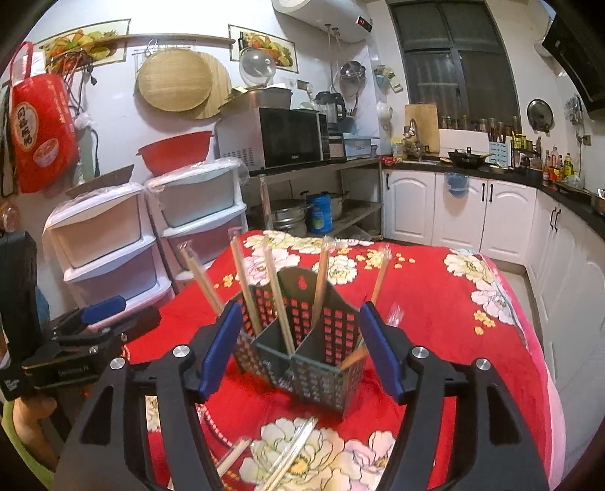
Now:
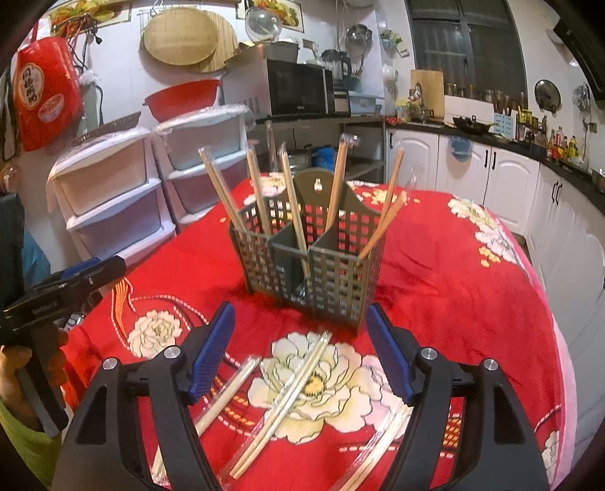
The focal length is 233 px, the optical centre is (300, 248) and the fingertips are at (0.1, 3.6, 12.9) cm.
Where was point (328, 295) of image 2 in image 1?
[313, 388]
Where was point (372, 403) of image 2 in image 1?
[351, 482]
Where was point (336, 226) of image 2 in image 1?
[321, 322]
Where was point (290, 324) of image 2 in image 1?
[279, 409]
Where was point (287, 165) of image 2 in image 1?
[270, 259]
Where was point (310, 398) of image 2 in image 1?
[295, 477]
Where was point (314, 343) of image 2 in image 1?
[301, 428]
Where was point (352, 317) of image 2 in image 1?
[337, 406]
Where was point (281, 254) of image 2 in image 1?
[267, 353]
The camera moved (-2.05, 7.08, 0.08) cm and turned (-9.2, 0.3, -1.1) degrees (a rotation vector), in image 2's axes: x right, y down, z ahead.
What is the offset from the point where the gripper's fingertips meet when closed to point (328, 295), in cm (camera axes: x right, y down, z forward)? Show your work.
Match in image 1: (313, 388)
Lens distortion: too large to triangulate
Depth by eye ≈ 25.1 cm
Right of the camera = (x - centre x) × depth / focal length = (328 - 300) × 25.1 / 233 = 3.0 cm
Down from the camera = (y - centre y) × depth / focal length = (295 - 248) × 25.1 / 233 = 5.1 cm
Offset = (right, down, depth) - fingertips = (3.0, 5.1, 25.1) - (0.1, 3.6, 12.9) = (2.9, 1.5, 12.2) cm
Is that point where the fingertips would close? no
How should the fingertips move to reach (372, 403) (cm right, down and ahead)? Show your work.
Match in image 1: (351, 482)
Lens distortion: too large to triangulate
Depth by eye ≈ 17.8 cm
Right of the camera ≈ 6.9 cm
Down from the camera ≈ 14.8 cm
Offset = (right, down, depth) - fingertips = (6.9, 14.8, 17.8) - (0.1, 3.6, 12.9) = (6.8, 11.2, 4.9) cm
Is that point where the fingertips would close? no
